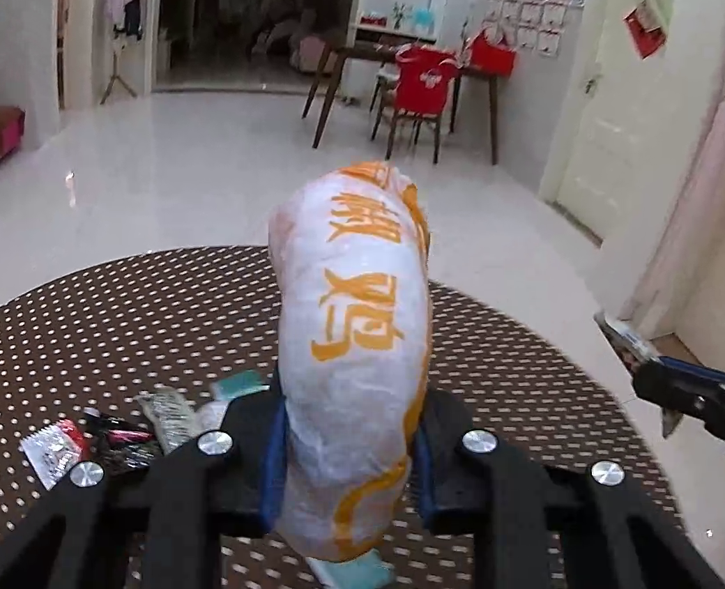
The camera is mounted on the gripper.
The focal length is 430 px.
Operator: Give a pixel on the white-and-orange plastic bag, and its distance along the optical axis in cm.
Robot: (361, 373), 8.8 centimetres
